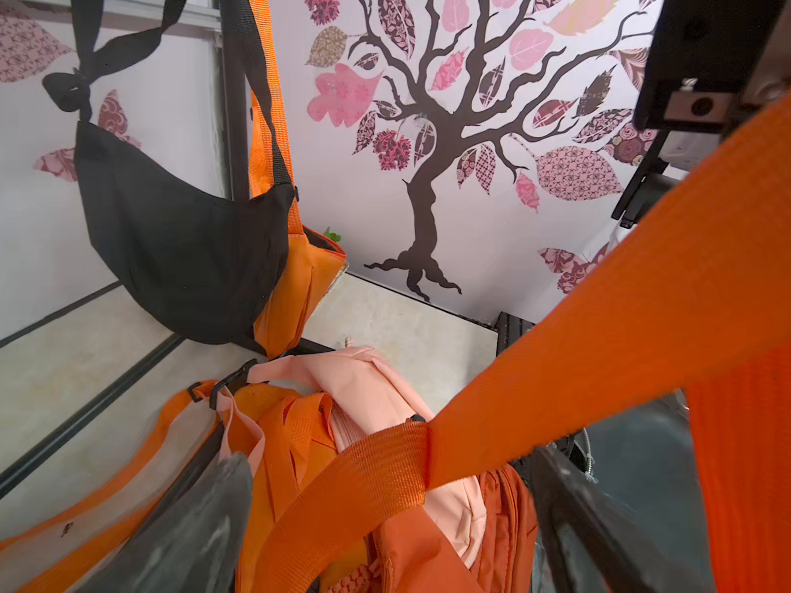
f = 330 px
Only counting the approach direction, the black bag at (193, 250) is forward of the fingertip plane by 313 mm.
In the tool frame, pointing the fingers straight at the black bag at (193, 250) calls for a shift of 233 mm to the left and 58 mm down.
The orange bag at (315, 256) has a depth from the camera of 454 mm.
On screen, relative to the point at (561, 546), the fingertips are higher.
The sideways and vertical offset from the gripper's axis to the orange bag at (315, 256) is 96 mm to the left and 84 mm down.
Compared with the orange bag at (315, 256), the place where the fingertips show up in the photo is lower.
